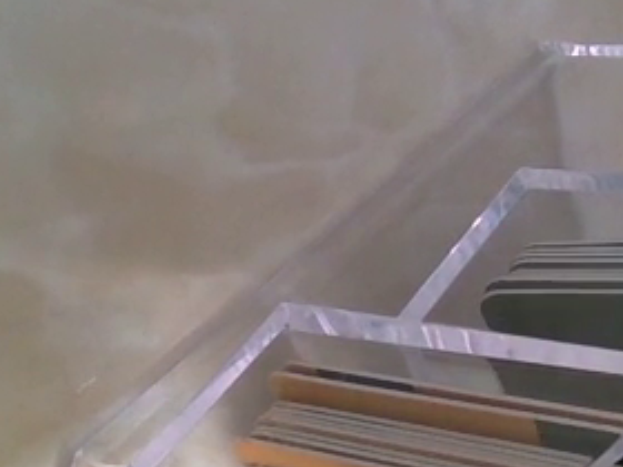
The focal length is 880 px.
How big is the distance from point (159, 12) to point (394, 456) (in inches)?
2.12

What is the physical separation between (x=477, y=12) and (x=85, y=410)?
0.075 metres

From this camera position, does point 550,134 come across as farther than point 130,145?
Yes

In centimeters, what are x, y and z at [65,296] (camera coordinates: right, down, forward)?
(-2.7, 0.7, 9.6)

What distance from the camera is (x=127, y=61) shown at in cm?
9.2

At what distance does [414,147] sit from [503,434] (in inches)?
1.81

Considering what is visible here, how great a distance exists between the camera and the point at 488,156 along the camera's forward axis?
0.136m

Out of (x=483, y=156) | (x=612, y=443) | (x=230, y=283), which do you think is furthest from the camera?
(x=483, y=156)

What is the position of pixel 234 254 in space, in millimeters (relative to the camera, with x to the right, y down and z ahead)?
(-9, 3, 109)

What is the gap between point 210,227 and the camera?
105 millimetres

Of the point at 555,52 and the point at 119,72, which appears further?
the point at 555,52

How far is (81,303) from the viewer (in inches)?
3.83

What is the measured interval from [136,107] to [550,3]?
2.82 inches

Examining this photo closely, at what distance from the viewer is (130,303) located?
4.00 inches

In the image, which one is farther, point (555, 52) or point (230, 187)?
point (555, 52)

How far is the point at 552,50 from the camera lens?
0.453 feet

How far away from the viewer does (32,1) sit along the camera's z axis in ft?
0.276

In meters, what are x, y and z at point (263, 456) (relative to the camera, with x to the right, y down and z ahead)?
(-0.006, 0.027, 0.105)

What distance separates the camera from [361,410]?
104mm

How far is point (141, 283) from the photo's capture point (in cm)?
10.2

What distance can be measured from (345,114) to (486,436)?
45 millimetres

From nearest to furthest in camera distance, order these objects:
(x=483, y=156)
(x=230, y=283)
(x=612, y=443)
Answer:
(x=612, y=443)
(x=230, y=283)
(x=483, y=156)

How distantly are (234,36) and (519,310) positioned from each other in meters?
0.048
